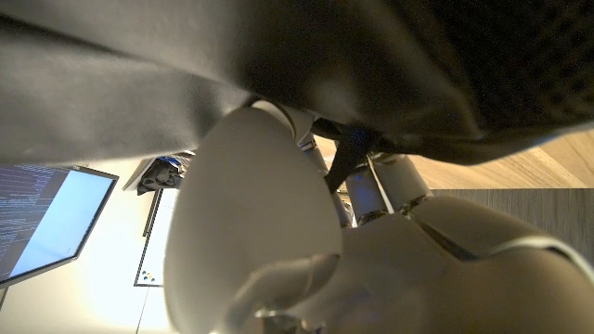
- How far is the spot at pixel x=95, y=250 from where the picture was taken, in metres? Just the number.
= 1.712
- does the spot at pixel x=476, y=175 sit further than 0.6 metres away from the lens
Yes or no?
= no
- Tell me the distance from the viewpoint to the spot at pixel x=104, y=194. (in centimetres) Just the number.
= 92.5
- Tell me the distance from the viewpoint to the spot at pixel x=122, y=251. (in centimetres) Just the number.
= 178.7
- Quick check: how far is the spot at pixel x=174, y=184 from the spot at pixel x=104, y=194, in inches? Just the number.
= 27.1
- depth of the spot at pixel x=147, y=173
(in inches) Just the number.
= 54.9
